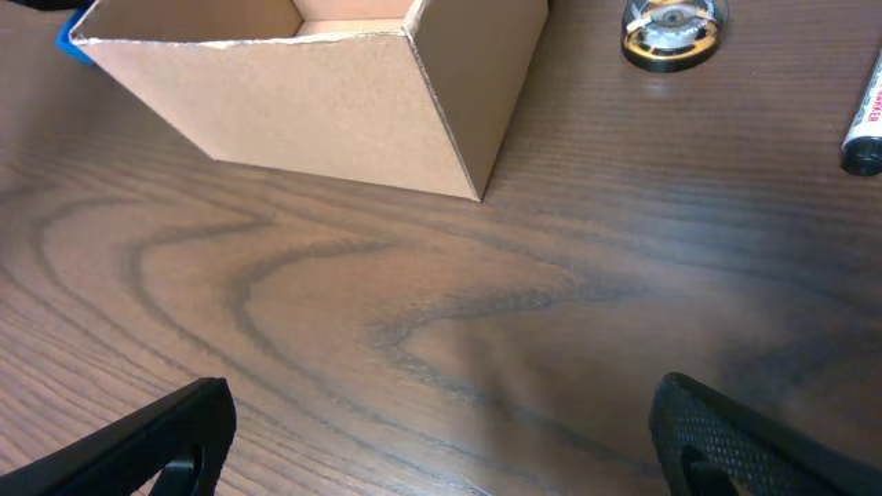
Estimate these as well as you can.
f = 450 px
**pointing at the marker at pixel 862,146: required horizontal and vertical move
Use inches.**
right 6.2 inches, up 1.4 inches

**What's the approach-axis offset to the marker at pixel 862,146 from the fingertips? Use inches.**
3.8 inches

